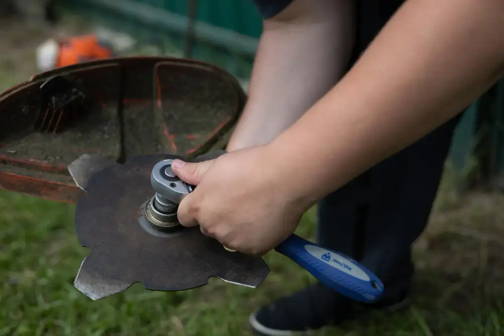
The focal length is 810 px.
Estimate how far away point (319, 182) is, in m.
0.696
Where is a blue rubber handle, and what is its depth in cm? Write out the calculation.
Location: (333, 269)
Edge pixels: (282, 242), (380, 294)
Size in pixels = √((380 − 282)² + (294 − 242)²) = 111 px
Real size ≈ 10.5 cm
Distance from the camera = focal length × real size ÷ size in pixels = 810 × 10.5 ÷ 111 = 76.6 cm
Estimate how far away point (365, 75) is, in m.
0.677
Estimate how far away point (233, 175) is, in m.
0.712
